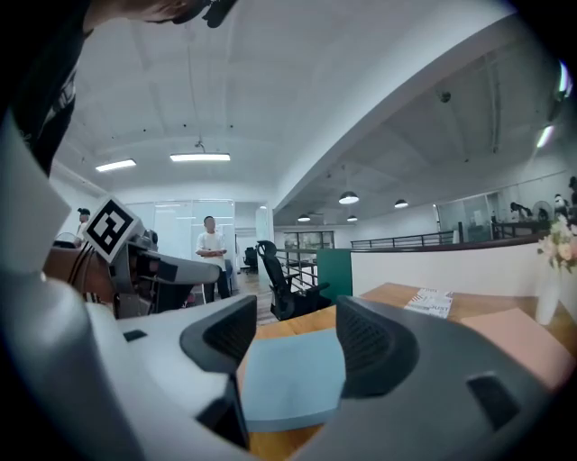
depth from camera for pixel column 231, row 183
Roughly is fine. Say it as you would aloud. Three hundred forty-four centimetres
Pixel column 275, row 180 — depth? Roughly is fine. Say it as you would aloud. Three hundred seventy-six centimetres
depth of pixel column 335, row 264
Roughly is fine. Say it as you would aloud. One hundred thirty-five centimetres
